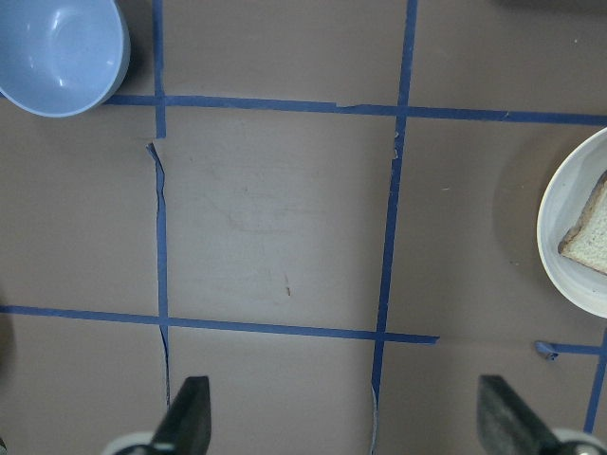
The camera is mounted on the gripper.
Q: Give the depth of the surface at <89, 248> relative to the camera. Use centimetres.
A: 47.6
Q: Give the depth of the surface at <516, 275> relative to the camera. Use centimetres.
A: 45.7
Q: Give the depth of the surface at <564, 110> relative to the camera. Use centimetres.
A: 42.1
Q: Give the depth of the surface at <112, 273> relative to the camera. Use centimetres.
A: 48.1
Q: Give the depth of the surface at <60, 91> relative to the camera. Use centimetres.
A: 42.6
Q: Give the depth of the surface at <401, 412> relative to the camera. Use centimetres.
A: 49.8
